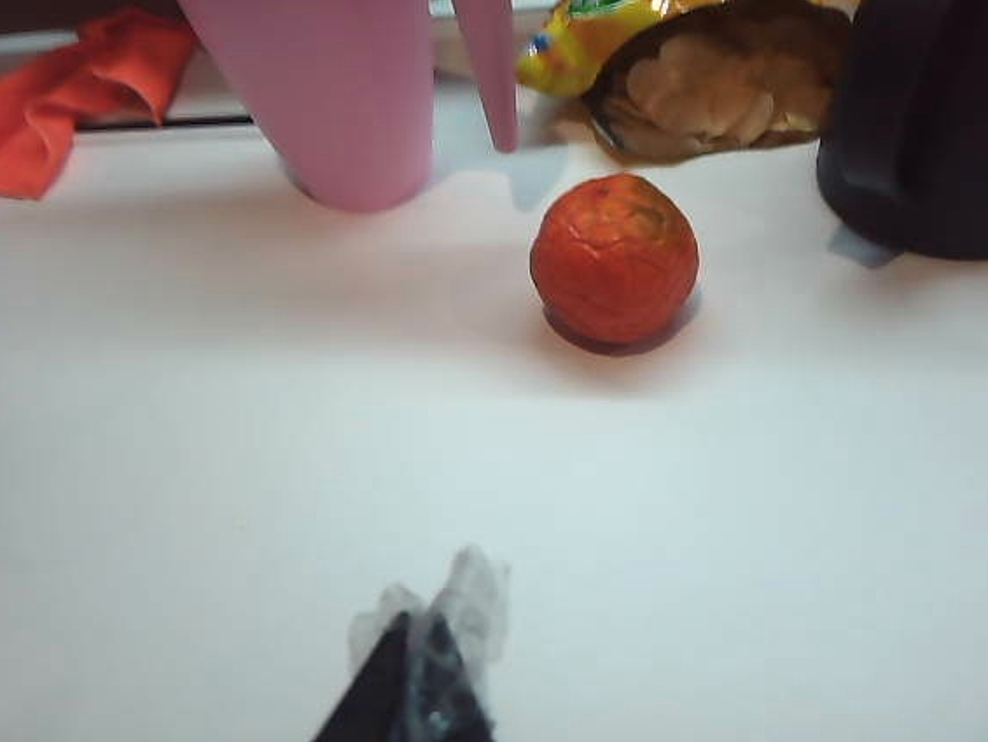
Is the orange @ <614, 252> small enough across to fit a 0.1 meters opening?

Yep

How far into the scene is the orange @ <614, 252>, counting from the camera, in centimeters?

The camera is 32.7 centimeters from the orange @ <614, 252>.

